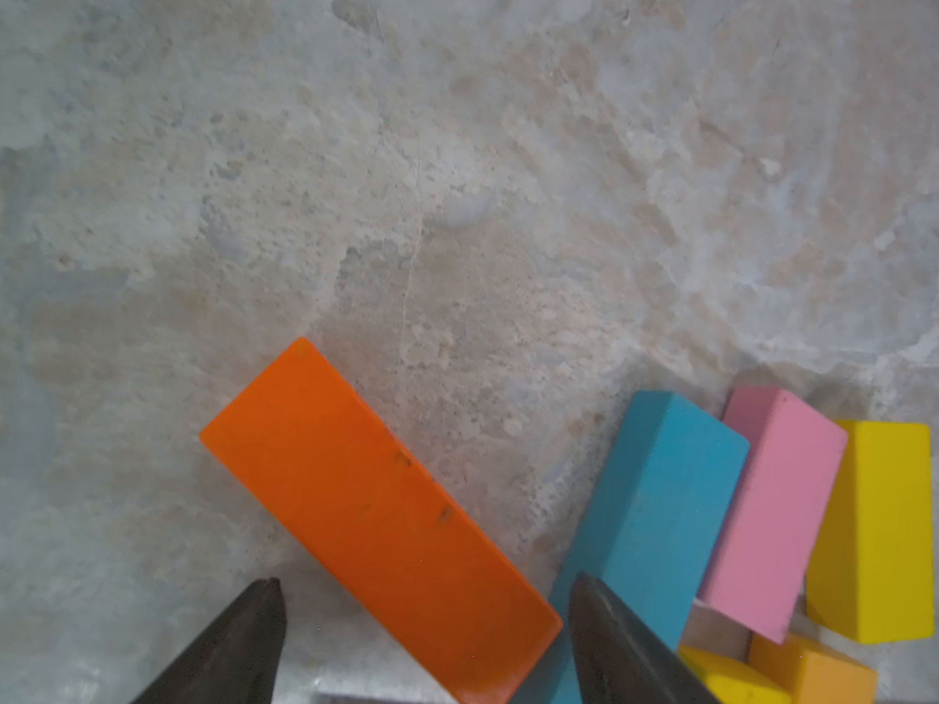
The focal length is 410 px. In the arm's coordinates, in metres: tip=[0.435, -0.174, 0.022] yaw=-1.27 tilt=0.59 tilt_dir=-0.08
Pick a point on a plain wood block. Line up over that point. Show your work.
Plain wood block: at (739, 685)
Going straight down, the gripper lands at: (429, 593)
Gap right in the picture ≈ 0.083 m
Gap up in the picture ≈ -0.029 m
Picture right, in the arm's axes = (cos(yaw), sin(yaw)) = (cos(-1.27), sin(-1.27)) = (0.296, -0.955)
Picture up, in the arm's axes = (-sin(yaw), cos(yaw)) = (0.955, 0.296)
Move = gap right × picture right + gap up × picture up = 0.083 × (0.296, -0.955) + (-0.029) × (0.955, 0.296) = (-0.003, -0.088) m
Target = tip + move = (0.435, -0.174) + (-0.003, -0.088) = (0.432, -0.262) m
Length of the move = √((-0.003)² + (-0.088)²) = 0.088 m
Lined up already (within 0.02 m)? 0.088 ≥ 0.02, so no
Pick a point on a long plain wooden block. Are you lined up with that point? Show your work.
Long plain wooden block: at (756, 572)
Going straight down, the gripper lands at: (429, 593)
Gap right in the picture ≈ 0.088 m
Gap up in the picture ≈ -0.002 m
Picture right, in the arm's axes = (cos(yaw), sin(yaw)) = (cos(-1.27), sin(-1.27)) = (0.296, -0.955)
Picture up, in the arm's axes = (-sin(yaw), cos(yaw)) = (0.955, 0.296)
Move = gap right × picture right + gap up × picture up = 0.088 × (0.296, -0.955) + (-0.002) × (0.955, 0.296) = (0.024, -0.085) m
Target = tip + move = (0.435, -0.174) + (0.024, -0.085) = (0.459, -0.259) m
Length of the move = √(0.024² + (-0.085)²) = 0.088 m
Lined up (within 0.02 m)? 0.088 ≥ 0.02, so no
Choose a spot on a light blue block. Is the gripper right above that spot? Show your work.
Light blue block: at (645, 538)
Going straight down, the gripper lands at: (429, 593)
Gap right in the picture ≈ 0.054 m
Gap up in the picture ≈ 0.008 m
Picture right, in the arm's axes = (cos(yaw), sin(yaw)) = (cos(-1.27), sin(-1.27)) = (0.296, -0.955)
Picture up, in the arm's axes = (-sin(yaw), cos(yaw)) = (0.955, 0.296)
Move = gap right × picture right + gap up × picture up = 0.054 × (0.296, -0.955) + 0.008 × (0.955, 0.296) = (0.024, -0.049) m
Target = tip + move = (0.435, -0.174) + (0.024, -0.049) = (0.459, -0.223) m
Length of the move = √(0.024² + (-0.049)²) = 0.055 m
Lined up (within 0.02 m)? 0.055 ≥ 0.02, so no
